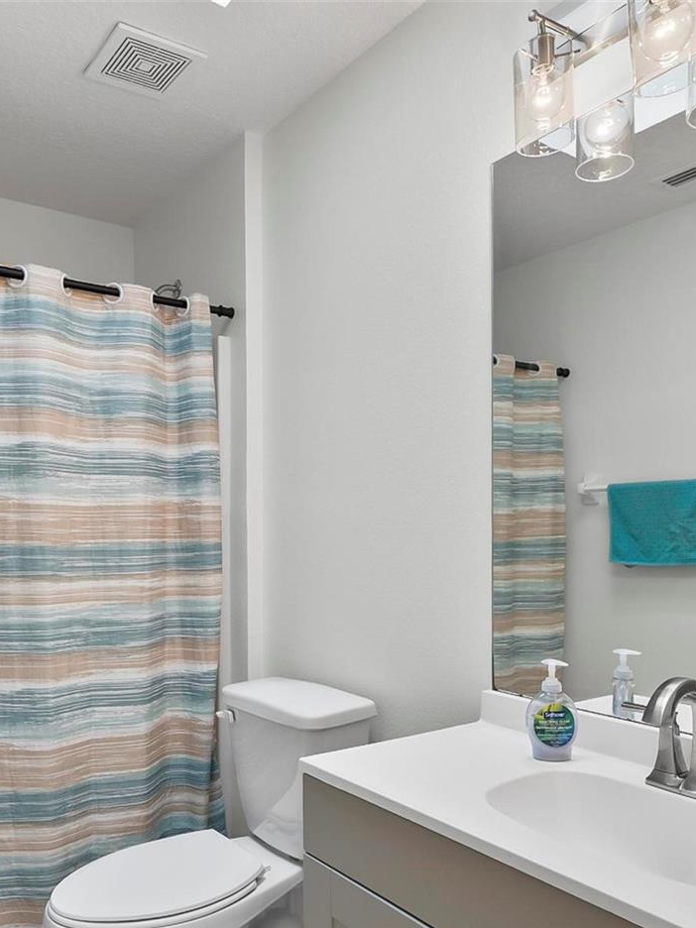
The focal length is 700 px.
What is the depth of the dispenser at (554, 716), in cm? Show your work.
Edges: (551, 658), (551, 761)
True size: about 17.9 cm
Apparent size = 761 - 658 = 103 px
Depth = focal length * true size / apparent size = 700 * 17.9 / 103 = 121.7 cm
